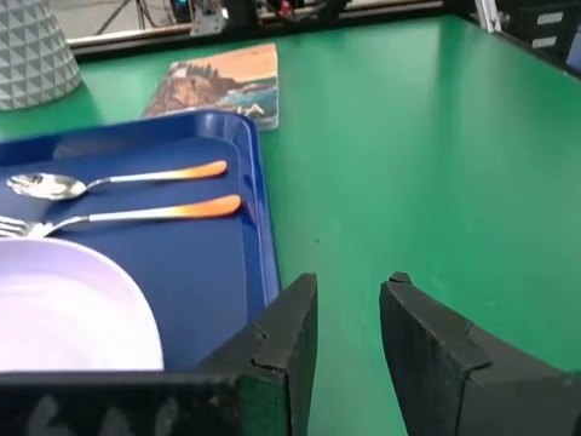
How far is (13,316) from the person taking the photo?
26.0 centimetres

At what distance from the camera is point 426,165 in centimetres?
34.4

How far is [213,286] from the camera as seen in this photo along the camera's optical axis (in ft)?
0.854

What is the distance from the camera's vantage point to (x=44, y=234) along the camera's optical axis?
1.050 feet

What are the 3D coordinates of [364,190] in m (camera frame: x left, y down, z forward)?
(-0.062, -0.022, 0.323)

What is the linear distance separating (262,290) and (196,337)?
4.7cm

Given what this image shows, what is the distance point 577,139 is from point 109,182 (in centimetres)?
43.7

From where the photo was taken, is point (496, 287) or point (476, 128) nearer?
point (496, 287)

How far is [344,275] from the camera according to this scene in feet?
0.846

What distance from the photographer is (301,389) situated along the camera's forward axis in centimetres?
7.1

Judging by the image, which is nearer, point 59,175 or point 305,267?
point 305,267

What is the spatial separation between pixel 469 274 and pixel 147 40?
0.719m

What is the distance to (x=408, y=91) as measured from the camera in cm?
47.7

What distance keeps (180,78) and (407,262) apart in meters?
0.464

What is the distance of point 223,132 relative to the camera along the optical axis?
0.429m

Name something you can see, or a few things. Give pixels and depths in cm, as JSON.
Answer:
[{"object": "tray", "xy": [213, 265], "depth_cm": 27.4}, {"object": "plate", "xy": [30, 303], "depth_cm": 26.2}]

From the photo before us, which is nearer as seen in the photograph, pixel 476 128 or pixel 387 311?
pixel 387 311

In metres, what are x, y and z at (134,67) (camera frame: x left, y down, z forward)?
(0.262, -0.255, 0.679)
